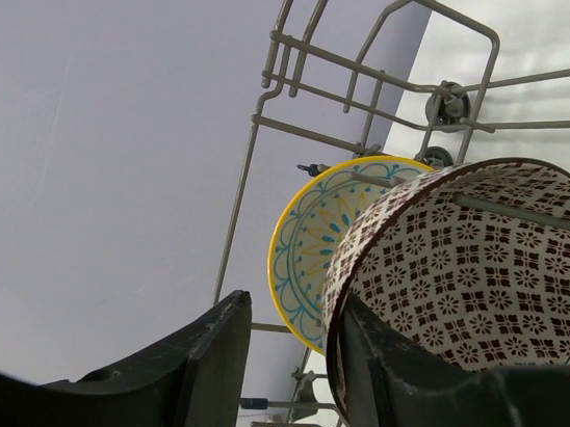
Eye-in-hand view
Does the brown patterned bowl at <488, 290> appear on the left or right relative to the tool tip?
Confirmed: right.
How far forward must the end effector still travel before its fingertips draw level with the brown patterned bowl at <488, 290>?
Roughly 2.6 cm ahead of the tips.
